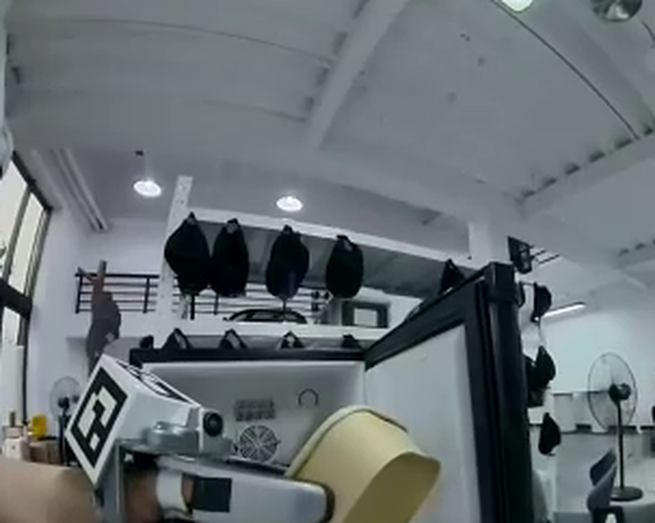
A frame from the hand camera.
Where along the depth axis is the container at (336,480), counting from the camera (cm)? 16.1 centimetres
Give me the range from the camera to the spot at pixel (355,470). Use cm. 15.9 centimetres
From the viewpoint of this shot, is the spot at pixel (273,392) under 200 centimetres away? yep
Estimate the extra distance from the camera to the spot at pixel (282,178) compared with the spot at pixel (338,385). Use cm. 228.2 centimetres
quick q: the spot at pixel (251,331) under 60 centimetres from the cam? nope
